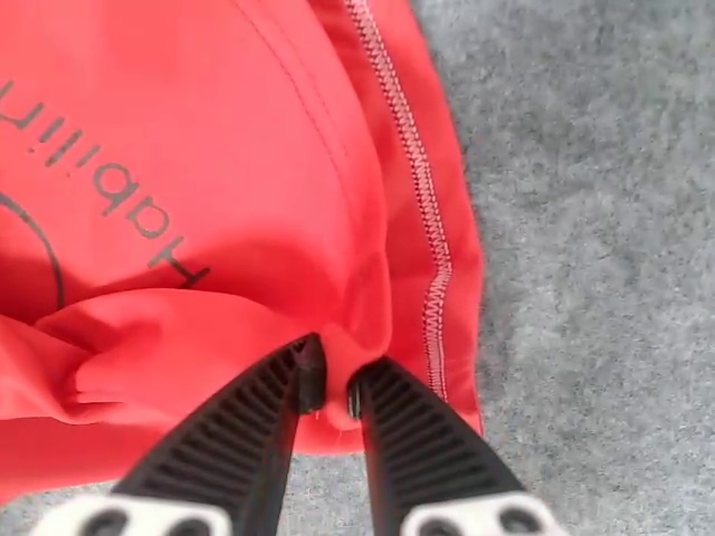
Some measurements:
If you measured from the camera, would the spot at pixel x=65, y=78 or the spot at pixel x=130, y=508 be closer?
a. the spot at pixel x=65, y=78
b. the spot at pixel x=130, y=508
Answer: b
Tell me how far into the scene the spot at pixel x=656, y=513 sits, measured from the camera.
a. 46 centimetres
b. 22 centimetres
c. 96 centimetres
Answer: b
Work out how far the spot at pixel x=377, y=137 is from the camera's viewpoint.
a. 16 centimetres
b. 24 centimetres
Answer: a
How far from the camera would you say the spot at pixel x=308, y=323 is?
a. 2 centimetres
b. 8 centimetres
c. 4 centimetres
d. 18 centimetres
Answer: d
